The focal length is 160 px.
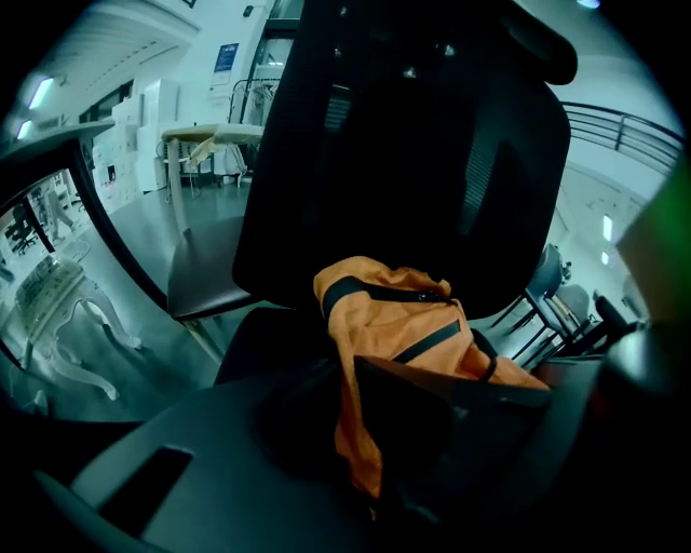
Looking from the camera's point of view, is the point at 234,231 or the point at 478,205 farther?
the point at 234,231

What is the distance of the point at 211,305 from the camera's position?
21.9 cm

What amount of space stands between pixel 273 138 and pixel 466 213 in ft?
0.699

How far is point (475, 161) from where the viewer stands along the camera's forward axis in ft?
0.423

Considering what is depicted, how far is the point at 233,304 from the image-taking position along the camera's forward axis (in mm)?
234

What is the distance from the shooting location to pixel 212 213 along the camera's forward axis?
129.2 centimetres

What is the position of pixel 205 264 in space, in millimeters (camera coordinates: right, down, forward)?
(-286, -24, 279)

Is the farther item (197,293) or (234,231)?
(234,231)

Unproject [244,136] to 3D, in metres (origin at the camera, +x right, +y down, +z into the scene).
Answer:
(-0.285, -0.401, 0.340)

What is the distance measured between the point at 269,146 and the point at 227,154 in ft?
9.129

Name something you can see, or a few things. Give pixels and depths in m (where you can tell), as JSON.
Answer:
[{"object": "dark side chair", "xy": [205, 277], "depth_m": 0.256}, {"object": "orange bag", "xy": [400, 325]}, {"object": "black office chair", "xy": [409, 139], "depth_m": 0.117}]

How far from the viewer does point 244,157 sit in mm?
1865

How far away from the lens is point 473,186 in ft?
0.473

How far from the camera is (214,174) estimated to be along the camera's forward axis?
1.830 metres

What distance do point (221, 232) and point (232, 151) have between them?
243.0 cm

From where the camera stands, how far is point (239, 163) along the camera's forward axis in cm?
183.0

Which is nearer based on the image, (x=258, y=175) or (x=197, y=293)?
(x=258, y=175)

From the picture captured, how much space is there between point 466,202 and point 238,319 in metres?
0.833
